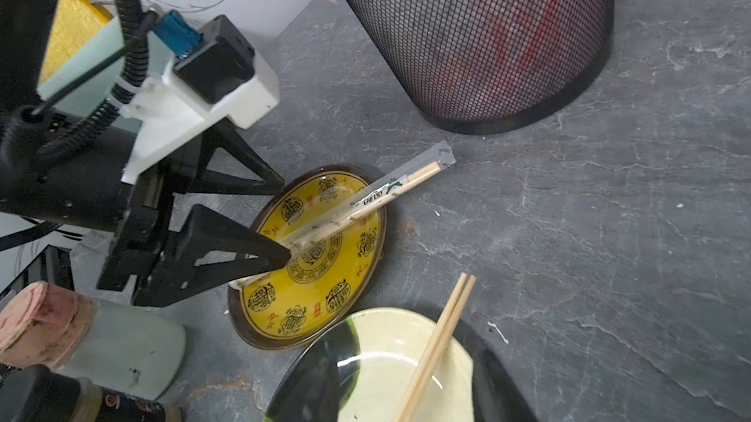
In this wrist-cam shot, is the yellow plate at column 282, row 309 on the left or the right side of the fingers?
For alignment with the yellow plate at column 282, row 309, the direction of travel is left.
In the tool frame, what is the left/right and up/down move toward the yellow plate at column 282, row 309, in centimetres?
In the gripper's own frame, pointing the fingers straight at the yellow plate at column 282, row 309 calls for a shift of 9.6 centimetres left and 14.1 centimetres down.
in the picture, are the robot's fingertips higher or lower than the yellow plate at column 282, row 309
In the picture, the robot's fingertips appear lower than the yellow plate at column 282, row 309.
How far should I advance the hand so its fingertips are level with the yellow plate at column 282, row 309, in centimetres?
The fingertips would draw even with the yellow plate at column 282, row 309 after a forward move of 14.7 centimetres.
